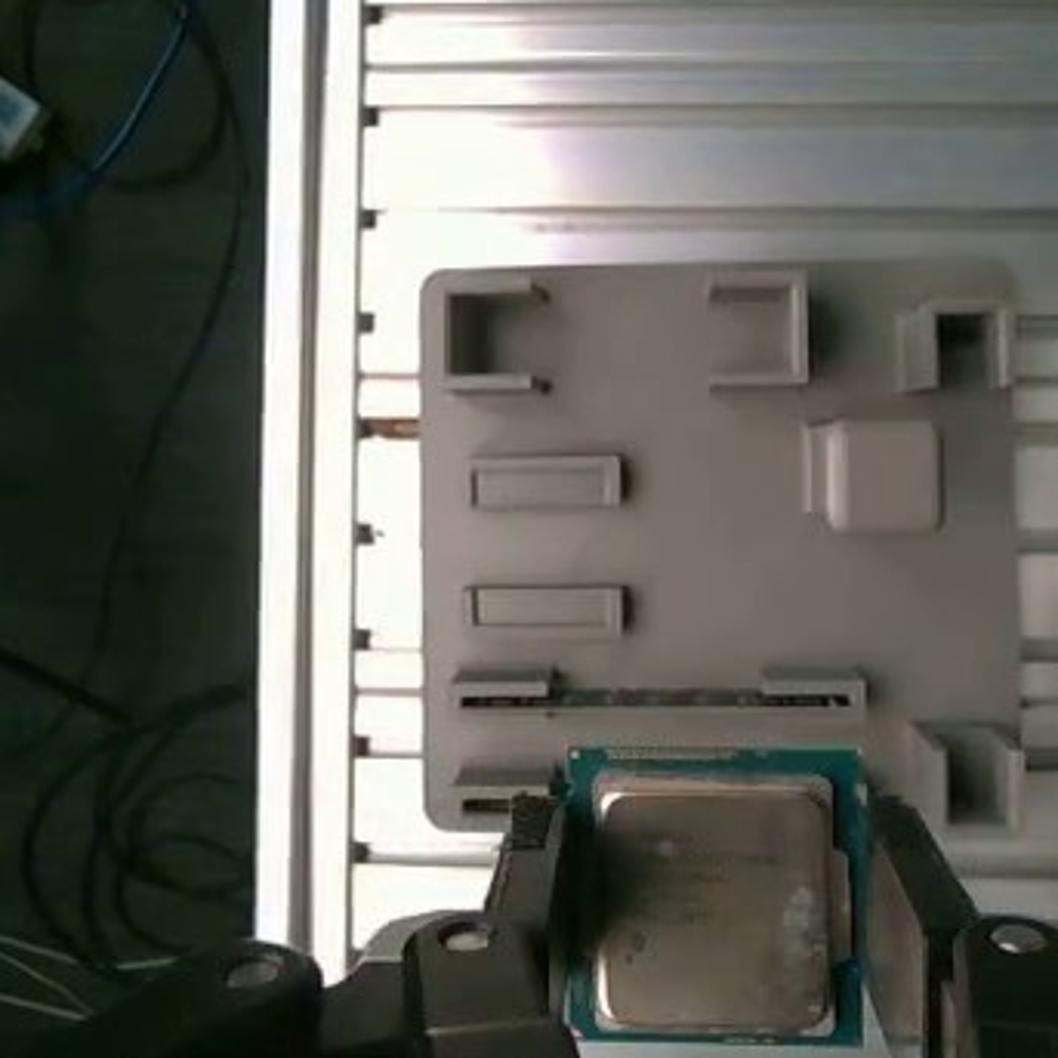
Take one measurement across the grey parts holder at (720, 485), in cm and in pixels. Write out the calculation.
Actual size ≈ 21.8 cm
Edge pixels: (422, 550), (1017, 539)
Size in pixels = √((1017 − 422)² + (550 − 539)²) = 595 px
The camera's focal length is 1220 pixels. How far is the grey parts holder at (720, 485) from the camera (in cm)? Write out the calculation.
Depth = focal length × actual size / size in pixels = 1220 × 21.8 / 595 = 44.7 cm
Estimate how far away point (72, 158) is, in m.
1.332
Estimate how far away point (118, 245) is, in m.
1.327
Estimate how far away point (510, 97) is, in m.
0.466
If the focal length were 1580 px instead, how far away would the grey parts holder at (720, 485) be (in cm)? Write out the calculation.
Depth = focal length × actual size / size in pixels = 1580 × 21.8 / 595 = 57.9 cm
